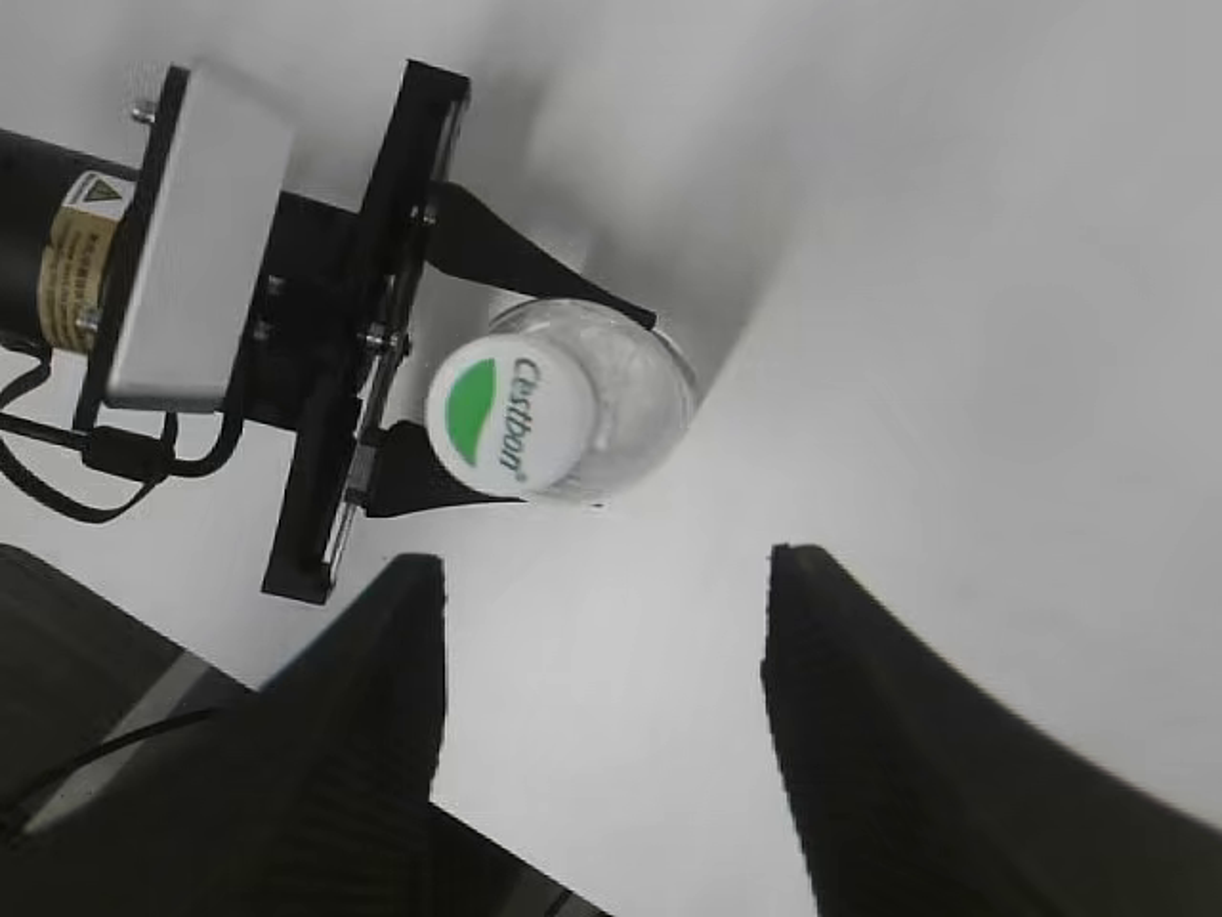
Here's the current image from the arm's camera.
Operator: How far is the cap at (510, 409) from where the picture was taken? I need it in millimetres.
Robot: About 181 mm from the camera.
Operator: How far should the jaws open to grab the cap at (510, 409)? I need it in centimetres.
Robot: 3.4 cm or so.
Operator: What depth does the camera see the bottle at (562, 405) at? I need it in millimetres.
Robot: Somewhere near 183 mm.
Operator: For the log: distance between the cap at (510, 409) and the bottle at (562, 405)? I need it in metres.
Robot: That's roughly 0.010 m.
